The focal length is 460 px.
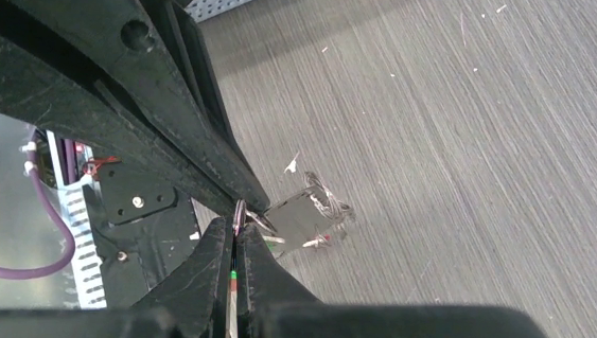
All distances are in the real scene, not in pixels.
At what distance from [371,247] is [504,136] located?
0.498ft

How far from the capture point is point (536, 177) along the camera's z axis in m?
0.413

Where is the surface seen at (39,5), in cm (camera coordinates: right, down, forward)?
(-5.5, -3.5, 9.2)

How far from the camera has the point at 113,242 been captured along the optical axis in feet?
1.353

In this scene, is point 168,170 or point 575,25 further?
point 575,25

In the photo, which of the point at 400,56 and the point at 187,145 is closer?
the point at 187,145

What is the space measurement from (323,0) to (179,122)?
1.233ft

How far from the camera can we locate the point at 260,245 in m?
0.119

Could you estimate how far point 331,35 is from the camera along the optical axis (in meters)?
0.459

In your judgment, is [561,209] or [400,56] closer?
[561,209]

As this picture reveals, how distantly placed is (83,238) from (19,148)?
0.413ft

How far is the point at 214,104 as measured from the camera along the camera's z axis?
0.171 m

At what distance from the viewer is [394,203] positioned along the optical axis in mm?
413

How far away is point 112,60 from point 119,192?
33.6cm

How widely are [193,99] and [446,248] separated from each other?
12.67 inches

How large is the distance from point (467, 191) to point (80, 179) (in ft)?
1.182

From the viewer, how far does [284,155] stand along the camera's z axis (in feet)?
1.411

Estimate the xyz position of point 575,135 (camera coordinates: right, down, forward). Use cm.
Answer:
(23.4, -2.9, 42.0)

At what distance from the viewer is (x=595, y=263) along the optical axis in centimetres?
39.2

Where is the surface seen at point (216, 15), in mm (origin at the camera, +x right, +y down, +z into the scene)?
(-86, -159, 472)

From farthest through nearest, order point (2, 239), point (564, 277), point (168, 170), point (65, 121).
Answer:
point (2, 239)
point (564, 277)
point (168, 170)
point (65, 121)

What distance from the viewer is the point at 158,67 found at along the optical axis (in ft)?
0.393

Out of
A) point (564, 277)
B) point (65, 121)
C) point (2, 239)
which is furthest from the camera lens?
point (2, 239)
